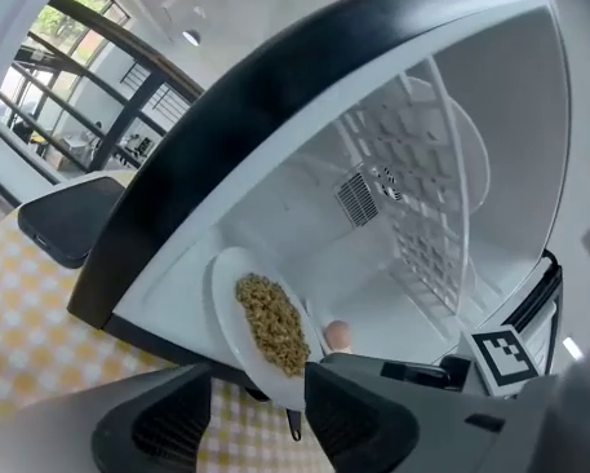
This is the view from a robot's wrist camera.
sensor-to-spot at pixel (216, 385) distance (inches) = 5
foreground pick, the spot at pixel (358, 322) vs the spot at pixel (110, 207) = spot at pixel (110, 207)
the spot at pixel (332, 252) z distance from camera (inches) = 14
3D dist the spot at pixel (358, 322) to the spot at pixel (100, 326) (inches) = 16
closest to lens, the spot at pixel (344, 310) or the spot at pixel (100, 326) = spot at pixel (100, 326)
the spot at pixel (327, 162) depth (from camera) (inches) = 11
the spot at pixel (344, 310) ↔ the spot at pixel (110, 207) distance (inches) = 17
